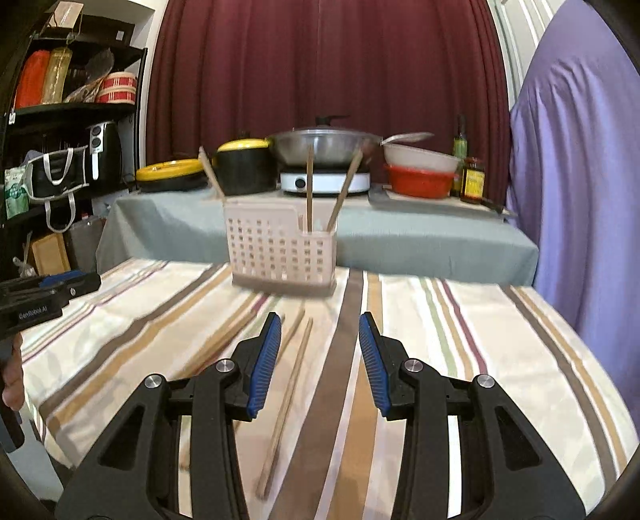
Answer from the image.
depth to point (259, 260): 39 cm
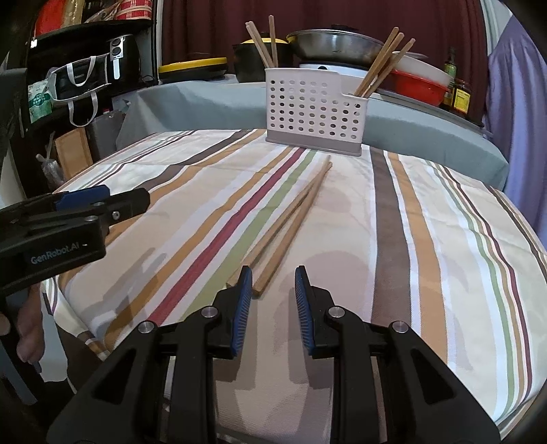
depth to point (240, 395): 8 cm
